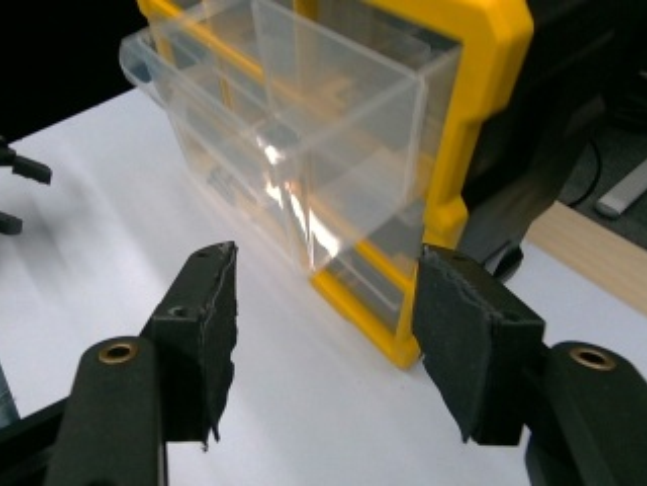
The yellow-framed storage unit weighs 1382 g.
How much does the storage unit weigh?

The storage unit weighs 1382 g.

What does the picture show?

A black two-fingered gripper faces a yellow-framed storage unit with a clear plastic drawer pulled out, on a white surface.

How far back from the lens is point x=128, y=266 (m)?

0.485 m

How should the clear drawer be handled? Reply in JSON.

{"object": "clear drawer", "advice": "Grip it gently by the front edge and slide it straight, without squeezing the thin plastic walls."}

